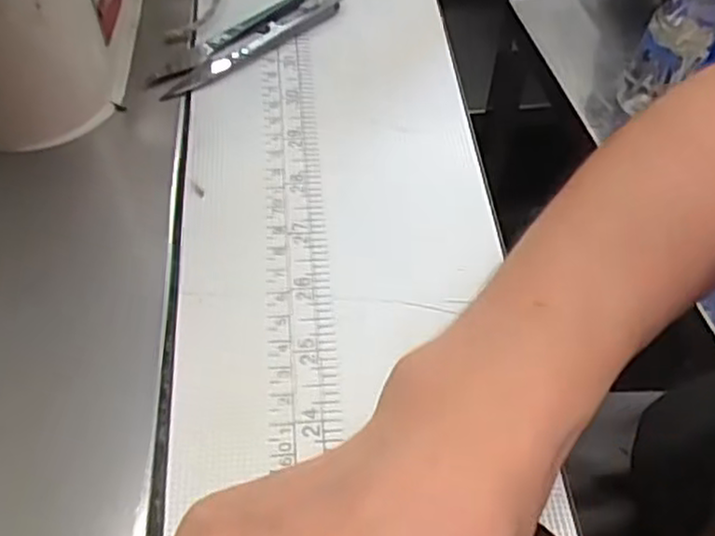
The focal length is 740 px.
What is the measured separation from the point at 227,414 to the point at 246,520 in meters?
0.067

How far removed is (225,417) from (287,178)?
0.104 m

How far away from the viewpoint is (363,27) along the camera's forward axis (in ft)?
1.175

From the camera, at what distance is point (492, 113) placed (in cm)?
102.9

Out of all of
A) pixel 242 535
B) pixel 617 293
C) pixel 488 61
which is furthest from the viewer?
pixel 488 61

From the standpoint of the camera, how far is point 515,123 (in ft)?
3.364

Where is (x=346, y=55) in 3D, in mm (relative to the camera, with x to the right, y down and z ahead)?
(-5, -99, 343)

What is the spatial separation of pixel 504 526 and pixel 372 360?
0.092 m

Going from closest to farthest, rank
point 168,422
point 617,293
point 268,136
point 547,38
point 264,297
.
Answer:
point 617,293
point 168,422
point 264,297
point 268,136
point 547,38

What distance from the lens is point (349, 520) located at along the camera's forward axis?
162 millimetres

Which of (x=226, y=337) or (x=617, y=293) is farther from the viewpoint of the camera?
(x=226, y=337)

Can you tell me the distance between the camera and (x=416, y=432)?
0.180 m

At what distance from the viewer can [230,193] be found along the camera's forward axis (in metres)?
0.288

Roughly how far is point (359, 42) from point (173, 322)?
6.79 inches

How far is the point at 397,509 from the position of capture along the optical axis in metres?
0.161

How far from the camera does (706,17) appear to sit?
0.643m

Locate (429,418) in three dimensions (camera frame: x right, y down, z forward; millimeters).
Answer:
(18, 37, 183)

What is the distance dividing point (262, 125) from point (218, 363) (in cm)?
11.3

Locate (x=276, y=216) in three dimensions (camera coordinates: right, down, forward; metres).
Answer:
(-0.031, -0.020, 0.284)

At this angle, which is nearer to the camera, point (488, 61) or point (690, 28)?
point (690, 28)

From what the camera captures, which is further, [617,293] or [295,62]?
[295,62]

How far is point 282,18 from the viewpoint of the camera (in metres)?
0.347

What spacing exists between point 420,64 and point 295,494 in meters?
0.234
